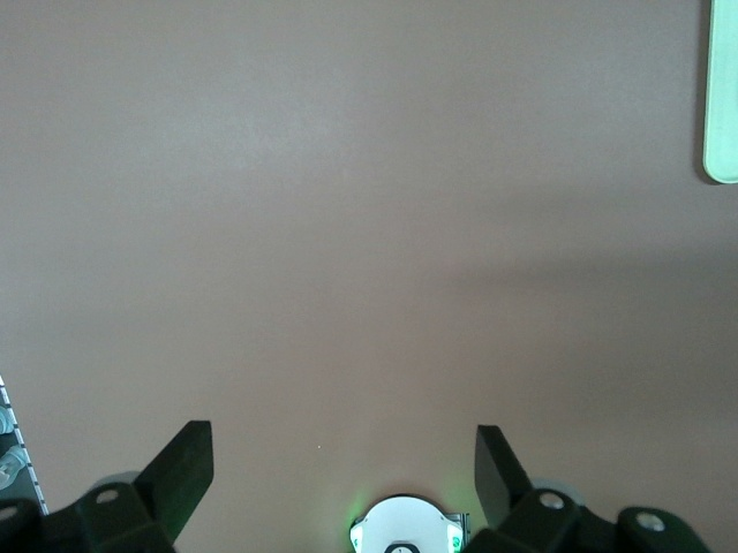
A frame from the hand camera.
Prompt: Given 40cm, is pixel (162, 161) nearer the camera than that? Write 1 for yes and 0 for no.
Response: 0

Prompt: Given 43cm, is pixel (341, 310) nearer the camera than that? Write 1 for yes and 0 for no.
Response: 0

Prompt: Given 100cm, is pixel (8, 305) nearer the camera than that? Write 1 for yes and 0 for no.
Response: 1

Prompt: Given 200cm, is pixel (418, 464) nearer the camera than that? Write 1 for yes and 0 for no.
Response: 1

Prompt: Given 76cm, is pixel (655, 260) nearer the camera than that? Write 1 for yes and 0 for no.
Response: 1

Prompt: Given 24cm, is pixel (150, 493) nearer the camera than that? Write 1 for yes and 0 for no.
Response: 1

Prompt: Pixel (371, 116) is how far from the camera (cm)?
Response: 58.1cm

